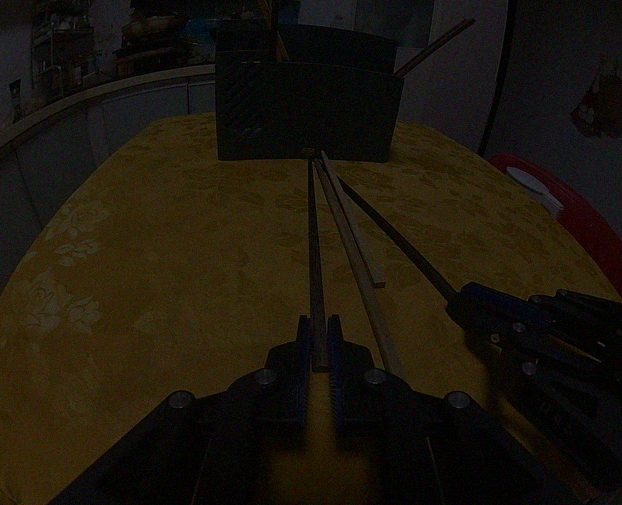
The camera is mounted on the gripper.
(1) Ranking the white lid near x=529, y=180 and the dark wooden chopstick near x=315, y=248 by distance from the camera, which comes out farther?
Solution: The white lid.
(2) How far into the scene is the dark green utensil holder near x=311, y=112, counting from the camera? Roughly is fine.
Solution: About 27 cm.
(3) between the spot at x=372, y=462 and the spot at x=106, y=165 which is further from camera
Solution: The spot at x=106, y=165.
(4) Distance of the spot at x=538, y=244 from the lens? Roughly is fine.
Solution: About 22 cm.
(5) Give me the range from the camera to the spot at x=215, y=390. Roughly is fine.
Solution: About 10 cm.
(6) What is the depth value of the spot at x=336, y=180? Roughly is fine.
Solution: About 25 cm.
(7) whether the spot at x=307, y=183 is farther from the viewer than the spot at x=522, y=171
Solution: No.
